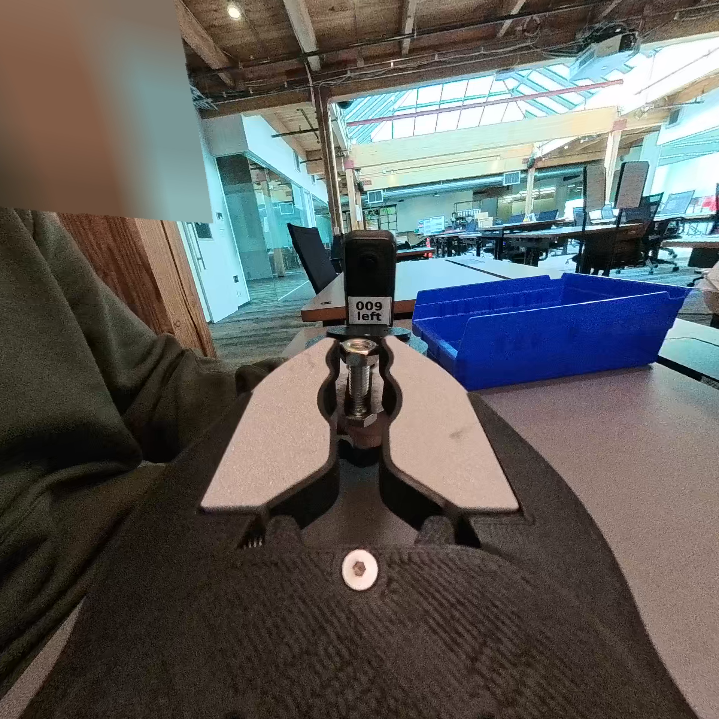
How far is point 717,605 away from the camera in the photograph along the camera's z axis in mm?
160

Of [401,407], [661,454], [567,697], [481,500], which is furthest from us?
[661,454]

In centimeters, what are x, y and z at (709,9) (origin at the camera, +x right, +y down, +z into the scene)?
(426.3, -426.3, 367.0)

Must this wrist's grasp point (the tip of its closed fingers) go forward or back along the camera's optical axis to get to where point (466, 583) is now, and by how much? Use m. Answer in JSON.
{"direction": "back", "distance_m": 0.096}

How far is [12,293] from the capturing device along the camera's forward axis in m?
0.22

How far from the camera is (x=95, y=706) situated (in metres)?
0.04

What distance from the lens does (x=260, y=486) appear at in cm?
6.7

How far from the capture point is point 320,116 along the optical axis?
4.42 m

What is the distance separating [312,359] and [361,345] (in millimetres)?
38

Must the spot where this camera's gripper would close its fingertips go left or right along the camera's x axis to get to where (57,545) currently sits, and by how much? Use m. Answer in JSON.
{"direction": "left", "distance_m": 0.214}

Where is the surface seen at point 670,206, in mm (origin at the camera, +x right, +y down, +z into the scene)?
(4287, -2106, 4164)

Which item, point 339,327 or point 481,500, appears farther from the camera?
point 339,327

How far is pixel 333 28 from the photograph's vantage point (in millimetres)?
3744

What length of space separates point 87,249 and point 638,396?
1.05 meters

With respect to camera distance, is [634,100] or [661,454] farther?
[634,100]

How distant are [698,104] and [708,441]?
25.819ft

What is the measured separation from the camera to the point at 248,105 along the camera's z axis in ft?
14.49

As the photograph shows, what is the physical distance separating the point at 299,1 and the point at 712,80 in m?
6.14

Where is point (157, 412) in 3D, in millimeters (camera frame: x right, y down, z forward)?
(-225, 59, 336)

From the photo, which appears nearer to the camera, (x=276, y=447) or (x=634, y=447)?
(x=276, y=447)

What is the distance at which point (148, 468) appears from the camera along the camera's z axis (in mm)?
307

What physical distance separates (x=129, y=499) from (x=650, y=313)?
592 millimetres

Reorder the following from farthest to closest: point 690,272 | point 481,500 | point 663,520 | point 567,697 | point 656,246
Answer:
point 690,272
point 656,246
point 663,520
point 481,500
point 567,697

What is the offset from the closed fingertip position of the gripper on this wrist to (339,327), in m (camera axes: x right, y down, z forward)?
(-0.018, -0.021, 0.129)

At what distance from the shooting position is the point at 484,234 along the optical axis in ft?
14.44

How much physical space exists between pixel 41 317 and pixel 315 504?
292 mm

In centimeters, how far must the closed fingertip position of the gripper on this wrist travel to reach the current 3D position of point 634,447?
29.2
